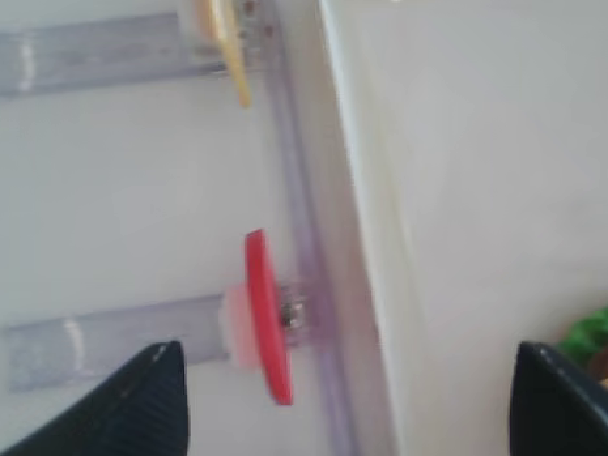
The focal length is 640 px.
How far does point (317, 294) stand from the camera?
0.338m

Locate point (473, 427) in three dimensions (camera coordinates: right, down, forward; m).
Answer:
(0.090, 0.106, 0.336)

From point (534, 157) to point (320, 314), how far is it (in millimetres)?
144

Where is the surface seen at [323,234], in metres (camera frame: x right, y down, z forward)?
(0.010, 0.003, 0.341)

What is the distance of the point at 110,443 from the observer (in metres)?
0.088

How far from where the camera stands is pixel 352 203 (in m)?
0.341

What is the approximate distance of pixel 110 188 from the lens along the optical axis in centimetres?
34.2

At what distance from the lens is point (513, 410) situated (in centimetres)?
11.6

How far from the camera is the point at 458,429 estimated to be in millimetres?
336

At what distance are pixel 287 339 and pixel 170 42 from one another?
0.555 ft

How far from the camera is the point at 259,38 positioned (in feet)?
1.139

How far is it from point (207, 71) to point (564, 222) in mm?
209

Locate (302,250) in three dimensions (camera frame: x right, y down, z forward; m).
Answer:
(-0.001, 0.012, 0.341)

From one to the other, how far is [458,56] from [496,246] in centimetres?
10.6

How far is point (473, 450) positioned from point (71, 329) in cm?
21.8

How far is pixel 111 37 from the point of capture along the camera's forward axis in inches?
13.67

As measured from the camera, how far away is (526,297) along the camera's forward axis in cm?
34.0

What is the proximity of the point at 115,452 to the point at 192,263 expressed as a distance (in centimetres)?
25.3
